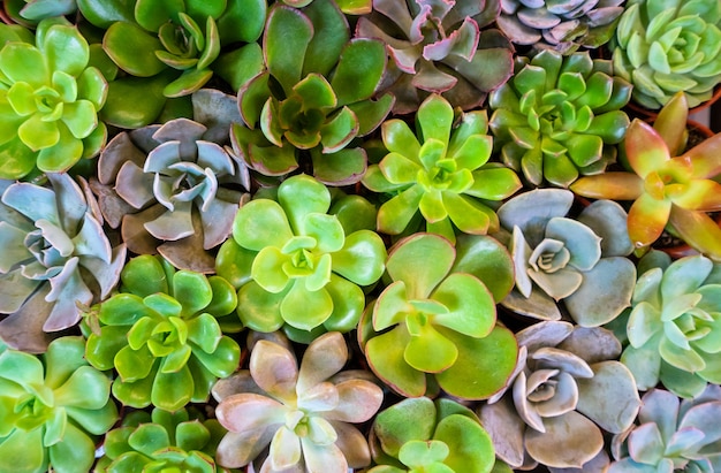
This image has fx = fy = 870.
Q1. Grasp planning: width of the variegated succulent at (171, 191)?
A1. 7.7 cm, roughly.

Q2. Would you mind estimating how wide the small succulent sprout at (300, 262) is?
A2. I'd put it at 8.0 cm.

Q3. how far the variegated succulent at (171, 191) from the small succulent sprout at (300, 262)
A3. roughly 7.5 cm

